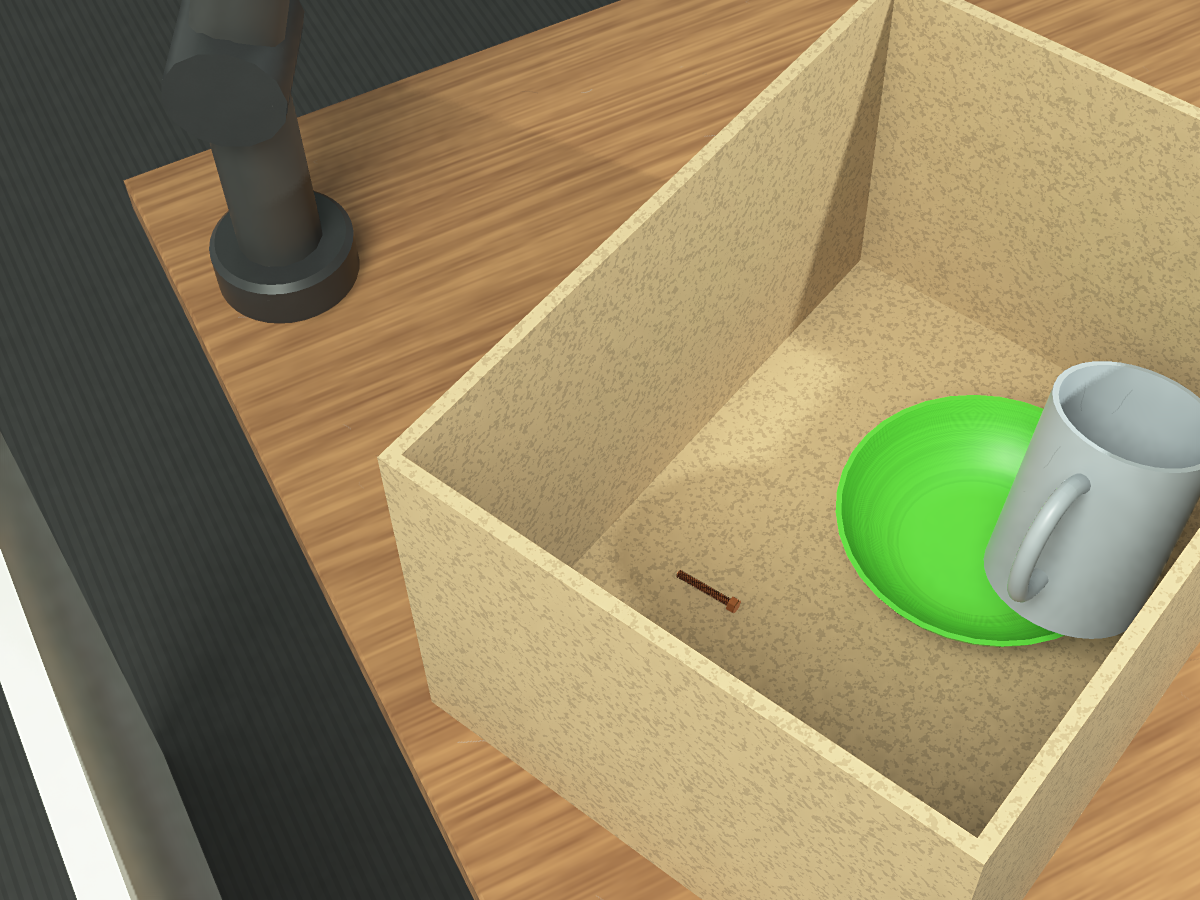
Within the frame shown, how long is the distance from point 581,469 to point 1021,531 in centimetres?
22.4

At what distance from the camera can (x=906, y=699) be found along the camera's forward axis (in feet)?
3.051

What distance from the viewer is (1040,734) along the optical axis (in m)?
0.916

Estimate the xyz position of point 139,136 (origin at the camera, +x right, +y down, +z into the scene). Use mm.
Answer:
(-577, -392, 2237)

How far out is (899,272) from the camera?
1094mm

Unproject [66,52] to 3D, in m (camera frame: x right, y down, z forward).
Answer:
(-0.697, -0.519, 2.334)

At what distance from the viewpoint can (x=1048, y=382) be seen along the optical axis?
3.444 feet

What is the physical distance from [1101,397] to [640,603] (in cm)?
26.5

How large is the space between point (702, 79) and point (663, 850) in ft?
1.869

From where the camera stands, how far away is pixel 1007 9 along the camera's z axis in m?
1.248

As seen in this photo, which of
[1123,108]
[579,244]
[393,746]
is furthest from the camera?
[393,746]

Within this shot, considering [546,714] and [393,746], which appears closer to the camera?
[546,714]

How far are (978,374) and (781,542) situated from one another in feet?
0.554

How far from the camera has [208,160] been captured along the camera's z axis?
118.3 centimetres

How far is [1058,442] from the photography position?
83.8 centimetres

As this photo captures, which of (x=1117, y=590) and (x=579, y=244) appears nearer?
(x=1117, y=590)

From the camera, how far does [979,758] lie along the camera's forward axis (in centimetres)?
90.9
